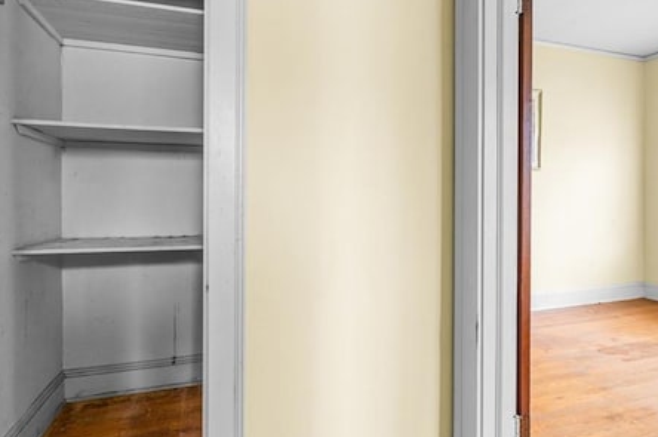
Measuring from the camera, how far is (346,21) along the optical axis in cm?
137

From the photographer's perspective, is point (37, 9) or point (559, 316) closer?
point (37, 9)

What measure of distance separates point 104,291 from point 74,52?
4.23 ft

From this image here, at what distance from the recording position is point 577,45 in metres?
4.22

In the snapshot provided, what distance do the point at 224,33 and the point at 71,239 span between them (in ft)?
5.21

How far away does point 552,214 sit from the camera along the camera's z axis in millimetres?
4199

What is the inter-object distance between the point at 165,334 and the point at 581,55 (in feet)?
15.3

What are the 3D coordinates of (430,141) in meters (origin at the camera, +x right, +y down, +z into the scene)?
(0.37, -0.28, 1.50)

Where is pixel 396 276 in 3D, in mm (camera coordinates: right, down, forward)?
(237, 203, 1466)

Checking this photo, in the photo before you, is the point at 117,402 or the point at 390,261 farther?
the point at 117,402

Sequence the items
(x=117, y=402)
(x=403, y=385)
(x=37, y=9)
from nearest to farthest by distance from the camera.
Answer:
(x=403, y=385) → (x=37, y=9) → (x=117, y=402)

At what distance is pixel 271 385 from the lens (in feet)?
4.30

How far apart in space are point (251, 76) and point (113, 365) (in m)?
1.91

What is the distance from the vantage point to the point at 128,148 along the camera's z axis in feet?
7.61

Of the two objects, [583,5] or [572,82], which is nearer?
[583,5]

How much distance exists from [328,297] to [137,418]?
55.9 inches

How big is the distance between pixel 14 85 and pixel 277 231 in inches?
49.6

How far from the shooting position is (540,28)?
12.8 ft

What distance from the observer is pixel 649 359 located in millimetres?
2914

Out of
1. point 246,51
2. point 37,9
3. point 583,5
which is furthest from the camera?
point 583,5

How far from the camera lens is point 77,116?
85.9 inches

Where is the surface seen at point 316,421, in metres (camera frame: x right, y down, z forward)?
(-0.04, 0.66, 1.36)

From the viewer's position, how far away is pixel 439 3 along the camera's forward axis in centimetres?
149
